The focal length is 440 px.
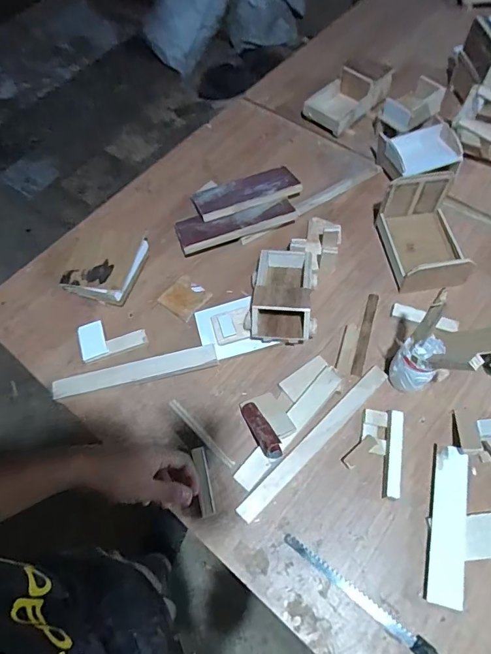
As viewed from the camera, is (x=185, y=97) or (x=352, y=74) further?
(x=185, y=97)

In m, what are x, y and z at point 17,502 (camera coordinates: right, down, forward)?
(-0.219, 0.168, 0.419)

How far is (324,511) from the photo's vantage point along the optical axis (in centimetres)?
63.1

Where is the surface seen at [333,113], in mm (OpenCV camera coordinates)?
(197, -476, 972)

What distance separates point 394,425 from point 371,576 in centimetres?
20.6

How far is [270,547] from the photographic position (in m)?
0.608

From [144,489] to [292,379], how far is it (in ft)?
1.042

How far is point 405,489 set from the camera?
634mm

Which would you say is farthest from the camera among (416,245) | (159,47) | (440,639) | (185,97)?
(159,47)

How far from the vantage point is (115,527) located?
1.244 m

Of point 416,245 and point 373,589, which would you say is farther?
point 416,245

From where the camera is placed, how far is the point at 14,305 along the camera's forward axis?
816 mm

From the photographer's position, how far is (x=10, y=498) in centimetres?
41.6

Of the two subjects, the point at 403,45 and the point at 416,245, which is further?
the point at 403,45

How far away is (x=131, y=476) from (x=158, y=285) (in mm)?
430

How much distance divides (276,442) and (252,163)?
60.8 cm

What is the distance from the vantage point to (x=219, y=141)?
3.317 feet

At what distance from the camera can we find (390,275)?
803mm

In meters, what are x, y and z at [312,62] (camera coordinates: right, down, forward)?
(0.166, -0.656, 1.083)

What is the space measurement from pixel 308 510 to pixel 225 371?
25.4 cm

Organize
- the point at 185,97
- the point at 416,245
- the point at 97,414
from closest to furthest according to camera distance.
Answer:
the point at 97,414 < the point at 416,245 < the point at 185,97

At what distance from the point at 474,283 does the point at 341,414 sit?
1.186 feet

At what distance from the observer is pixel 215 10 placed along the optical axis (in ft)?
7.198
